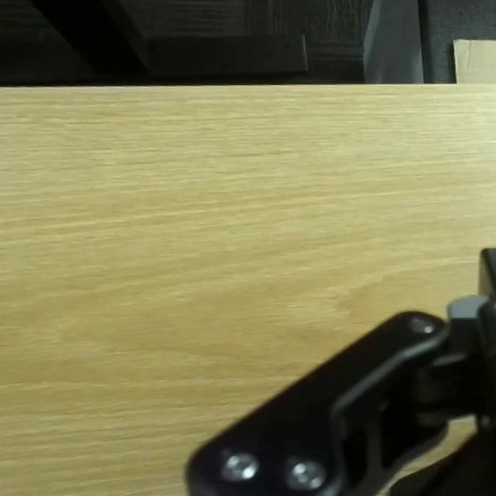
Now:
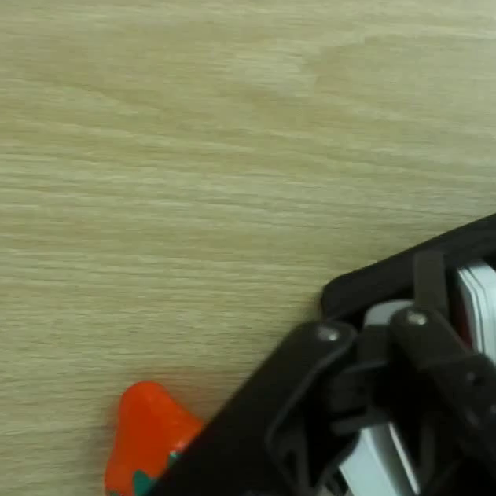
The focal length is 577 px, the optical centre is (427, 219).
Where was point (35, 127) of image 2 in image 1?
[135, 387]
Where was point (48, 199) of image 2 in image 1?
[148, 443]
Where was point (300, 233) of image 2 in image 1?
hidden
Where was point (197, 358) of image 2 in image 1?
out of view
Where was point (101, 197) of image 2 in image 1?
[189, 435]
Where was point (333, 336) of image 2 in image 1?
on the gripper
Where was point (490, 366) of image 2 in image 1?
on the gripper
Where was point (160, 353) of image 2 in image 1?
out of view
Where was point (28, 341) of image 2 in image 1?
out of view
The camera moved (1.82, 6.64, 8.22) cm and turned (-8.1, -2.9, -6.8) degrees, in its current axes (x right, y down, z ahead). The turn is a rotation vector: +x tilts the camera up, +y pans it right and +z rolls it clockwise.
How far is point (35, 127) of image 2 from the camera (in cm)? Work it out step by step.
Same point in image 1: (135, 387)
Lens distortion: small
With the camera's turn undone = (135, 387) rotated by (8.1, 2.9, 6.8) degrees = (166, 267)
Disparity in y = 267 - 127 = 140 px
Pixels from centre = 267 - 219 = 48 px
Depth = (focal length * move down - pixels from centre * move ahead) / disparity = (577 * 6.64 - 48 * 8.22) / 140 = (3831.28 - 394.56) / 140 = 3436.72 / 140 = 24.5 cm
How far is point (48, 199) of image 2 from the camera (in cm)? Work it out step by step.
Same point in image 1: (148, 443)
Lens distortion: small
With the camera's turn undone = (148, 443) rotated by (8.1, 2.9, 6.8) degrees = (175, 319)
Disparity in x = 175 - 48 = 127 px
Pixels from centre = 175 - 427 = -252 px
Depth = (focal length * move right - pixels from centre * move ahead) / disparity = (577 * 1.82 - (-252) * 8.22) / 127 = (1050.14 - (-2071.44)) / 127 = 3121.58 / 127 = 24.6 cm
